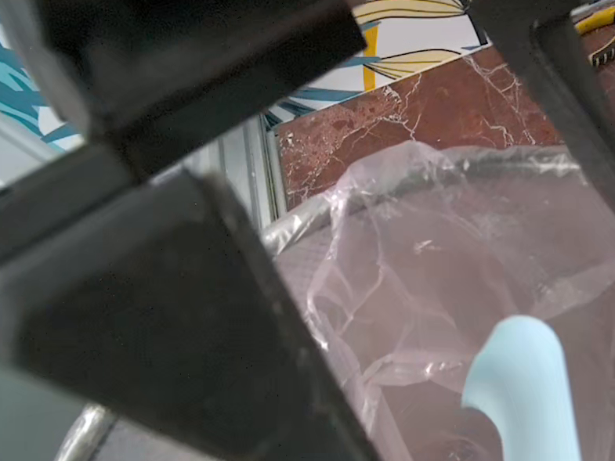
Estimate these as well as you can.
Depth estimate for the spot at pixel (275, 97), please.
Answer: 93 mm.
Tell me the distance from the viewpoint to the spot at pixel (432, 134).
Answer: 528 mm.
When you look at this photo, can you tell me which of the two, the spot at pixel (407, 161) or the spot at pixel (592, 135), is positioned farther away from the camera that took it?
Answer: The spot at pixel (407, 161).
Please compute the straight-line distance between the spot at pixel (331, 147) and the spot at pixel (407, 161).
Answer: 419 mm.
Estimate, in the real 3D scene, the distance from the spot at pixel (450, 95) to the spot at pixel (592, 135).
Answer: 448 mm.
What is the depth value of the spot at pixel (331, 147)?
Answer: 570 mm.
Taking depth into account, what's the distance between the spot at pixel (275, 97) and the spot at pixel (432, 134)?
Answer: 460 mm.
